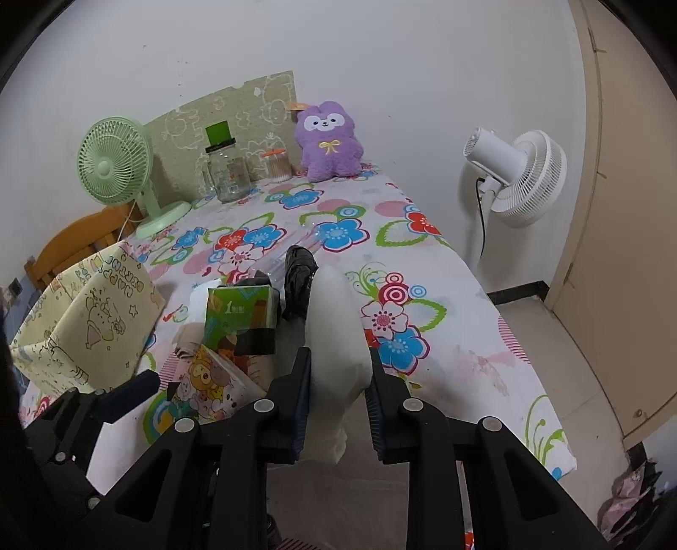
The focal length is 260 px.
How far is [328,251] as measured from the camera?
303mm

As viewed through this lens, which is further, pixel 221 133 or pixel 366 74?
pixel 366 74

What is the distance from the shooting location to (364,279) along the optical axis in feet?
0.83

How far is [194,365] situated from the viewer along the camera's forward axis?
0.14m

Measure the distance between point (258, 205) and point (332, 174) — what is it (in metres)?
0.17

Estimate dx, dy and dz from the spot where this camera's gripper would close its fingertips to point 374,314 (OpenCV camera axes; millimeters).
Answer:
(30, -16, 87)

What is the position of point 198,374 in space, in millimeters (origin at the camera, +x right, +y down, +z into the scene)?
(-83, 51, 136)

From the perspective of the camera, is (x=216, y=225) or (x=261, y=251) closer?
(x=261, y=251)

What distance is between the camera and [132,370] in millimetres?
194

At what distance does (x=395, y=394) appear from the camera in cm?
8.6

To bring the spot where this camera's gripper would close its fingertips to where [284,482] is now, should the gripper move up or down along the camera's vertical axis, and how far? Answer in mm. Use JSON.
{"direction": "down", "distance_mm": 78}

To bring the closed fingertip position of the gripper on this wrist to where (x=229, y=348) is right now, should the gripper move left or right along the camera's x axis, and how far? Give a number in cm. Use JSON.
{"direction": "left", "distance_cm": 7.5}

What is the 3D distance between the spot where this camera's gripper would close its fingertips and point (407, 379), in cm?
6.4

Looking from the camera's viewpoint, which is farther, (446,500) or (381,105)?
(381,105)

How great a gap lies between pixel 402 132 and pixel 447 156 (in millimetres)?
157

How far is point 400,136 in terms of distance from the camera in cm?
60.6

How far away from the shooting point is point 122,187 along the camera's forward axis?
0.40 meters

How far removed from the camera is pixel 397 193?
417 mm

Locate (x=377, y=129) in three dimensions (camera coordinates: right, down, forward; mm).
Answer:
(109, -426, 593)

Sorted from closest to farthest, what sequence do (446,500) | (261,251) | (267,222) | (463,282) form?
(446,500), (463,282), (261,251), (267,222)

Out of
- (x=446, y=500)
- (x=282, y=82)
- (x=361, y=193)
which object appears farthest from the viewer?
(x=282, y=82)

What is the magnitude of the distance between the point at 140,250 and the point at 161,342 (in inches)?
14.36

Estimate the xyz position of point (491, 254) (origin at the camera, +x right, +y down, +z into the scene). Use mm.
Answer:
(615, -143, 898)

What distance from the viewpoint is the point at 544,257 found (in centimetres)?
92.2

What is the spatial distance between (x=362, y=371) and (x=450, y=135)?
0.77 m

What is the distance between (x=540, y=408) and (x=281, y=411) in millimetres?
169

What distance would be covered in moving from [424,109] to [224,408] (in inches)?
30.16
